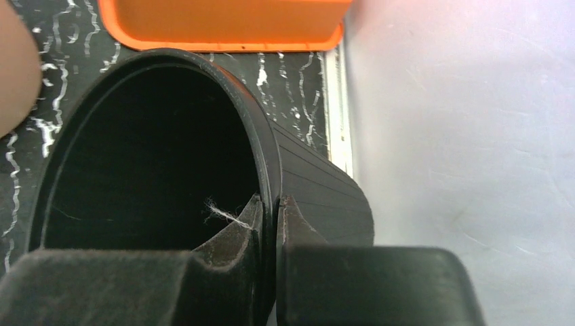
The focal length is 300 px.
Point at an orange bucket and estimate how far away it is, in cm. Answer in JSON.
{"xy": [198, 25], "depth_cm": 40.2}
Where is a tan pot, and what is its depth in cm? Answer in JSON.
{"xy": [20, 74], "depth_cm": 31.3}
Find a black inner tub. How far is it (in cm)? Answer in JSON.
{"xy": [161, 157], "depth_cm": 25.8}
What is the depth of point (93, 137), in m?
0.231
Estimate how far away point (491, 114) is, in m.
0.315
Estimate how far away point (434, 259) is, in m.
0.033
